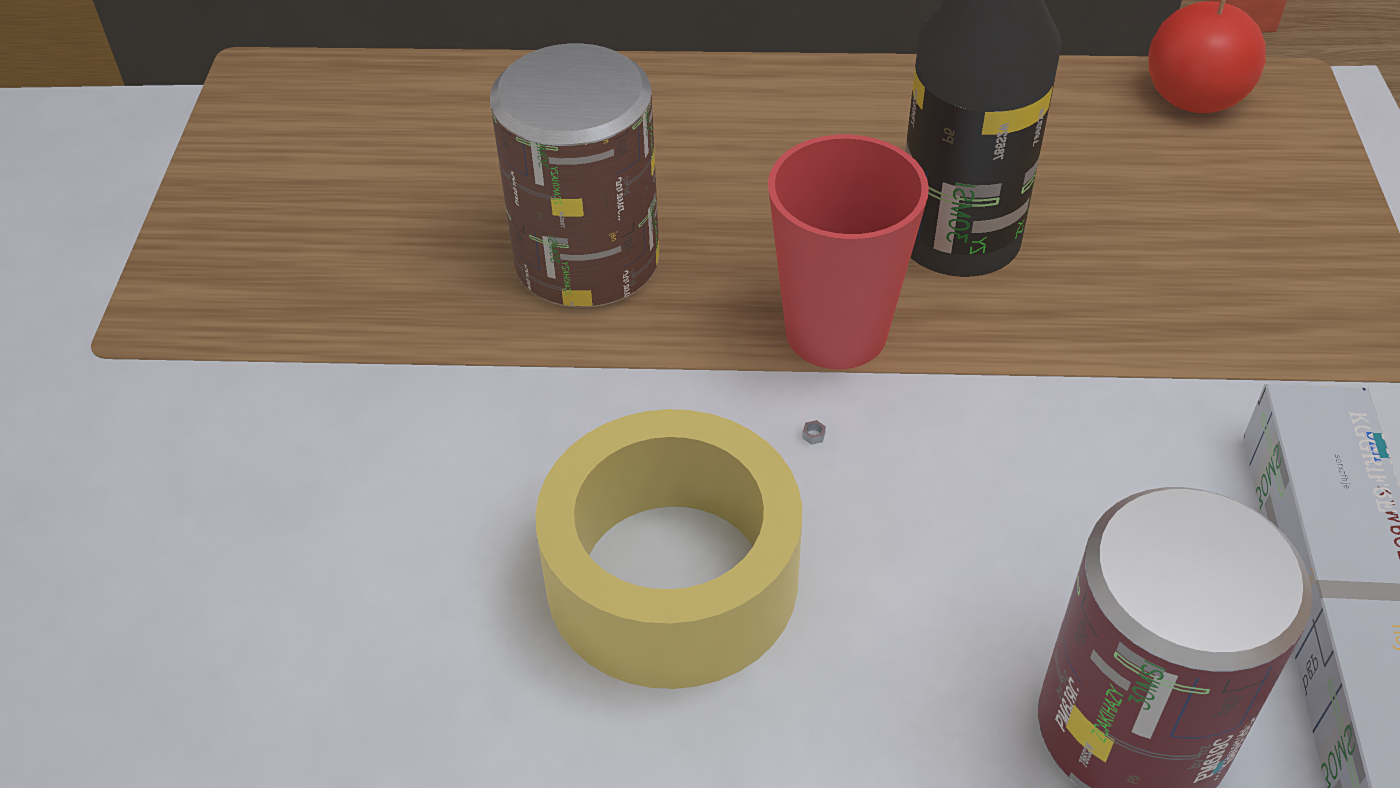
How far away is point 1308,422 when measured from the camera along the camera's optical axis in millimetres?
622

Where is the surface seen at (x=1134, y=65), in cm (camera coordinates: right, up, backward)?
(25.4, 19.2, -85.2)

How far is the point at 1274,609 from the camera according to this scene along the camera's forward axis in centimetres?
47.5

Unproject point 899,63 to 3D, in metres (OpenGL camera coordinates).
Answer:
(0.117, 0.194, -0.857)

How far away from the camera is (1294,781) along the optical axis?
554 mm

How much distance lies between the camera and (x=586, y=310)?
0.725 metres

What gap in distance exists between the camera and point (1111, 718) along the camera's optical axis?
50.7cm

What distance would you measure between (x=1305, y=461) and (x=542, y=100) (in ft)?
1.197

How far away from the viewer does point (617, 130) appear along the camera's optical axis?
0.649 metres

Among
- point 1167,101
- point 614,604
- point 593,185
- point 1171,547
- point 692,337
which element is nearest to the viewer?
point 1171,547

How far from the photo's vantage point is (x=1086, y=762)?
0.535m

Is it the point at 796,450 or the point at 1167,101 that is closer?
the point at 796,450

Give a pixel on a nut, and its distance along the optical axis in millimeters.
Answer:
(815, 427), 671 millimeters

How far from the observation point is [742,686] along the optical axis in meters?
0.584

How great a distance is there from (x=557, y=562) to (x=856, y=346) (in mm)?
194

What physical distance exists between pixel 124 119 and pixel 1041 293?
0.522 meters

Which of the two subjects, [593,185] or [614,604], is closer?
[614,604]

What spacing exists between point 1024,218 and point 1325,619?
256mm
